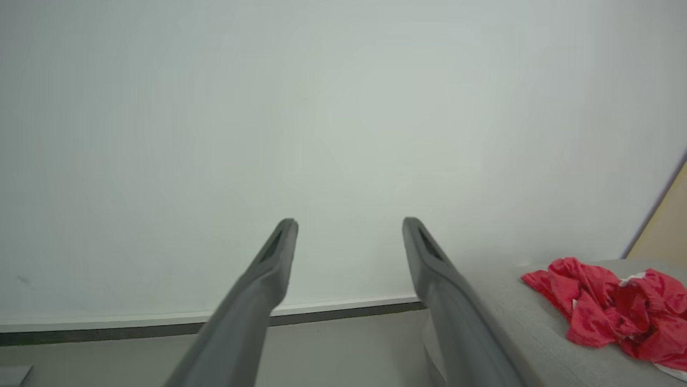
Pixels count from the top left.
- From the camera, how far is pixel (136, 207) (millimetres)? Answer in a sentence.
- I'd say 506 mm.
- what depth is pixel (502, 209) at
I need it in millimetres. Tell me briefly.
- About 856 mm from the camera.
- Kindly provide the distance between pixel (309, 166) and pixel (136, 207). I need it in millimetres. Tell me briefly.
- About 358 mm apart.
